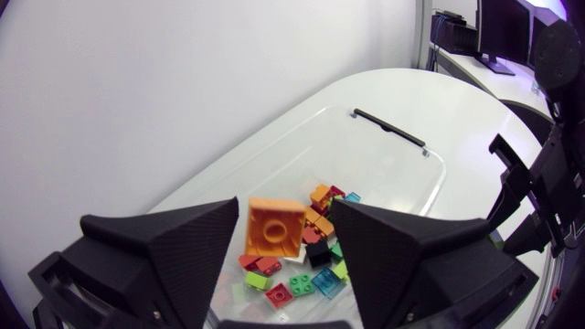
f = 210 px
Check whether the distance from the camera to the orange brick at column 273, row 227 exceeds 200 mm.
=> no
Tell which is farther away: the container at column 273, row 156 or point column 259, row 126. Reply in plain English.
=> Between the container at column 273, row 156 and point column 259, row 126, the object deeper in the scene is point column 259, row 126.
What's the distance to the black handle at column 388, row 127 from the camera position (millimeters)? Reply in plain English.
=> The black handle at column 388, row 127 is at a depth of 228 mm.
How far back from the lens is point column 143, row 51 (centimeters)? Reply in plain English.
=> The distance between the lens and point column 143, row 51 is 29 cm.
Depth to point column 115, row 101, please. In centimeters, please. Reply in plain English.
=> The camera is separated from point column 115, row 101 by 29 cm.
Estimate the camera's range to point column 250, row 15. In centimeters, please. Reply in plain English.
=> In this image, the depth of point column 250, row 15 is roughly 40 cm.
